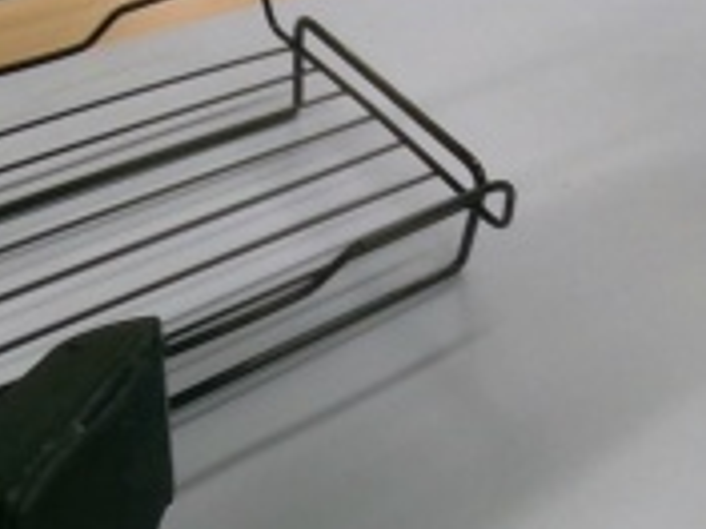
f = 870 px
What's the range from the camera to the spot at pixel x=130, y=482? Roughly is fine. About 8 cm from the camera.
Which of the spot at pixel x=647, y=326 and the spot at pixel x=278, y=478 is at the greater distance from the camera? Farther: the spot at pixel x=647, y=326
camera to the spot at pixel x=38, y=10 distance pls
Roughly is fine. 44 cm.
what is distance of the spot at pixel x=595, y=358 to the camera
Roughly is fine. Maybe 28 cm.
what depth is the spot at pixel x=583, y=446 at
Roughly is fine. Depth: 25 cm.
